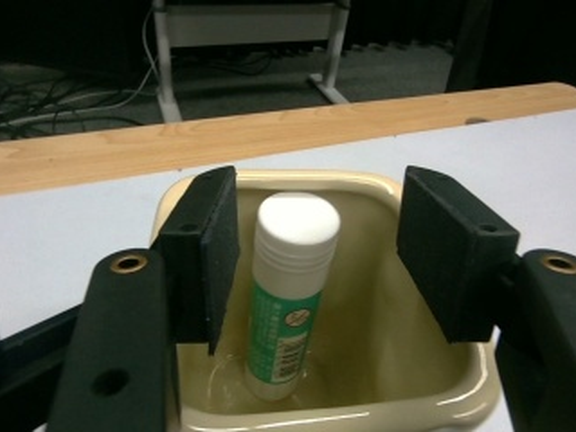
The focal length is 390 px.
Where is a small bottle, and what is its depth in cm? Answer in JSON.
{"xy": [297, 218], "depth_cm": 12.0}
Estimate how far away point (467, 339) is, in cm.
8.1
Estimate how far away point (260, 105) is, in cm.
170.6
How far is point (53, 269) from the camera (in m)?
0.21
